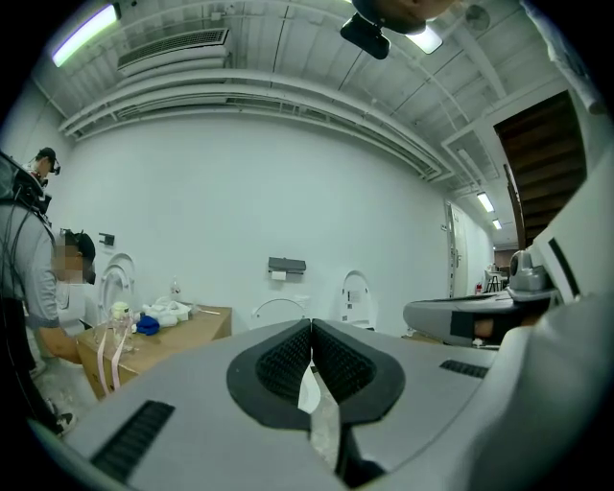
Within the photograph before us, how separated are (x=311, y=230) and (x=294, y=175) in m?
0.531

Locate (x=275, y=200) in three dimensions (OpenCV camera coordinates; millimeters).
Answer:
(-273, -382, 1168)

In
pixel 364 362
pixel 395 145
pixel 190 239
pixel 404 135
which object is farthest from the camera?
pixel 395 145

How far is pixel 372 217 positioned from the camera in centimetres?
145.2

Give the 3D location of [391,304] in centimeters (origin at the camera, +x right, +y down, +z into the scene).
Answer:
(93.0, 65.0, 142.2)

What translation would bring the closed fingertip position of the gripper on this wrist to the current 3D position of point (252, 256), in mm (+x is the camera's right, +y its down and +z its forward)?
(-438, 26, 967)

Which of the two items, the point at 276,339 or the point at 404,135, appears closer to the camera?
the point at 276,339

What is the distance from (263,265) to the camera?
109.5 cm

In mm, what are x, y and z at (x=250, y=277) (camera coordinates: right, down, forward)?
(-442, 242, 1058)

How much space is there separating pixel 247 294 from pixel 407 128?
233.7 centimetres

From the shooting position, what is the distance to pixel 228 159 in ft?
3.524

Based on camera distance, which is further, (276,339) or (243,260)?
(243,260)

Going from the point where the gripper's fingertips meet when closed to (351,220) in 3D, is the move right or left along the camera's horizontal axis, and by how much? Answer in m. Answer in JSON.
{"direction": "right", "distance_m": 0.413}

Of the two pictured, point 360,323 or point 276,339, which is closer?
point 276,339

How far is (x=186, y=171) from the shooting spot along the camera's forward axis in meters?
0.954

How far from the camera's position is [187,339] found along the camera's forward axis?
47.8cm

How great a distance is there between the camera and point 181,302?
85.7 cm

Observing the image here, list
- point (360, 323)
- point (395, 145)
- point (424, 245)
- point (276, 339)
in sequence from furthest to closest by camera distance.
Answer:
point (424, 245) > point (395, 145) > point (360, 323) > point (276, 339)

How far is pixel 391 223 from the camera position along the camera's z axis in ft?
5.034

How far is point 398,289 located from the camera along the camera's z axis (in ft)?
4.835

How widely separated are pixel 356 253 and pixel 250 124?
1698mm

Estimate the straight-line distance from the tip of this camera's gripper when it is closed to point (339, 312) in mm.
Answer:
1135

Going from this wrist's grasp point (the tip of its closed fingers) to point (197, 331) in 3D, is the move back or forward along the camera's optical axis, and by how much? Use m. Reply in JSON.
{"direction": "forward", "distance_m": 0.465}

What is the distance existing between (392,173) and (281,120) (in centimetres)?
153.0

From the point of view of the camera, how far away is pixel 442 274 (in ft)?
5.956

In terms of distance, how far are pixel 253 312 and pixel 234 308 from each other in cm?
33.3

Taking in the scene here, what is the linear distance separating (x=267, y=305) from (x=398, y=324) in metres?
1.561
